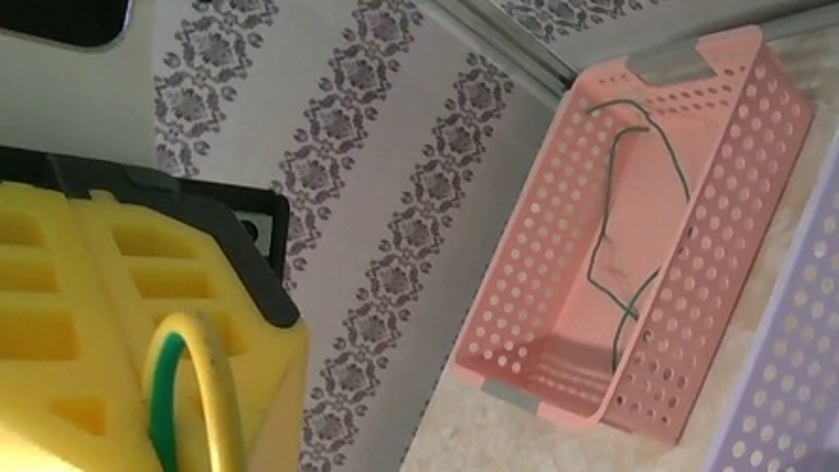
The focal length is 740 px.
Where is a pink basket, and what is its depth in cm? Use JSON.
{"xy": [535, 341], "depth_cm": 67.4}
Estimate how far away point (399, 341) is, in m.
0.85
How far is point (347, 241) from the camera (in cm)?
80.5
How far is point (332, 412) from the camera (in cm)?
82.5
